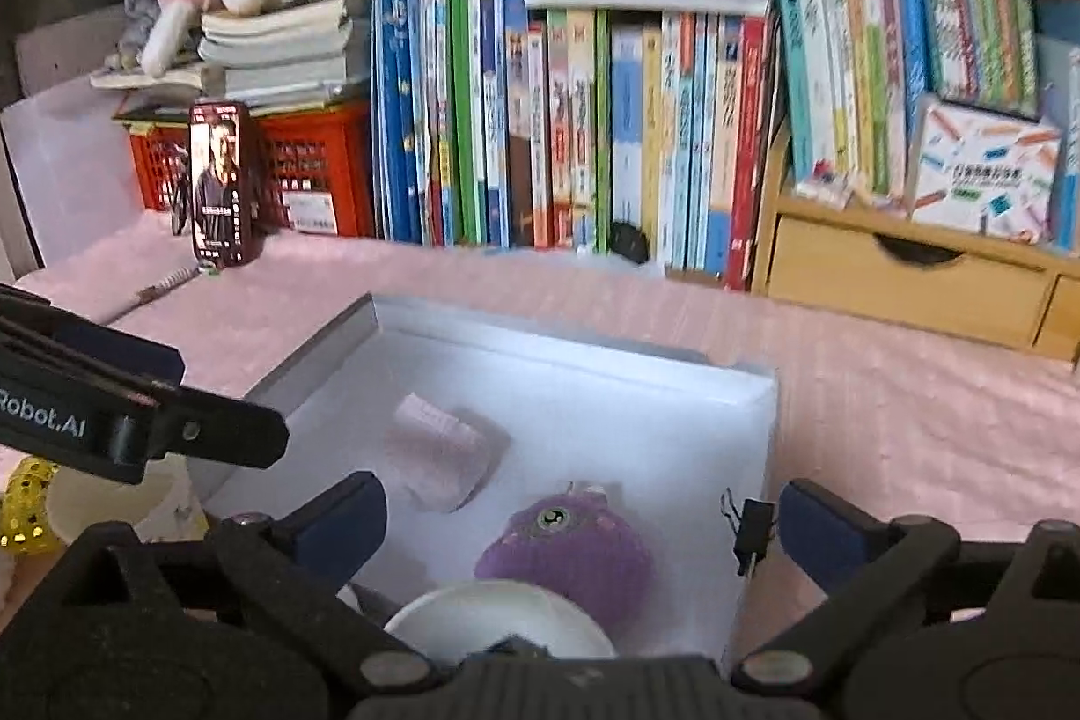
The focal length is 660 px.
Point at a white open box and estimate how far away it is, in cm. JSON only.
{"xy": [759, 430], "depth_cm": 36.8}
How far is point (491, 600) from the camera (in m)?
0.19
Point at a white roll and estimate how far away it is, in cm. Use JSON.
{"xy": [499, 620], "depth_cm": 19.5}
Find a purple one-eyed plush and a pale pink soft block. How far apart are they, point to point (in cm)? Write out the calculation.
Purple one-eyed plush: pixel (565, 549), depth: about 27.1 cm
Pale pink soft block: pixel (442, 452), depth: about 31.7 cm
Offset in the image plane: about 7.1 cm
Depth offset = 31.7 - 27.1 = 4.6 cm
Straight-line distance = sqrt(offset in the image plane^2 + depth offset^2) = sqrt(7.1^2 + 4.6^2) = 8.5 cm
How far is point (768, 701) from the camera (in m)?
0.05
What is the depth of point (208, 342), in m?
0.46
